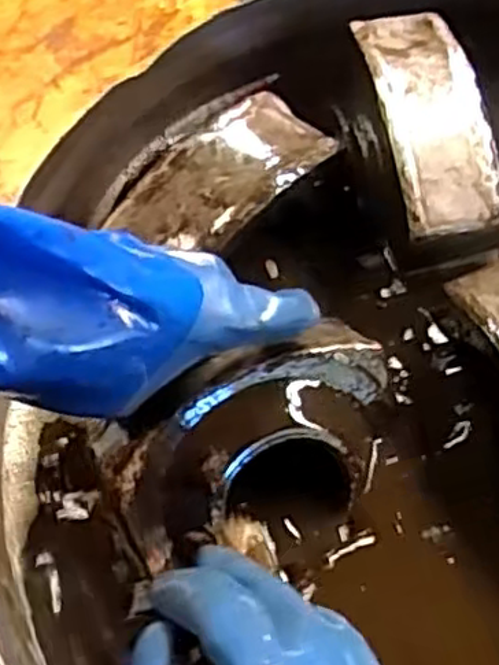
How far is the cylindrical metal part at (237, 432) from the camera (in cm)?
46.4
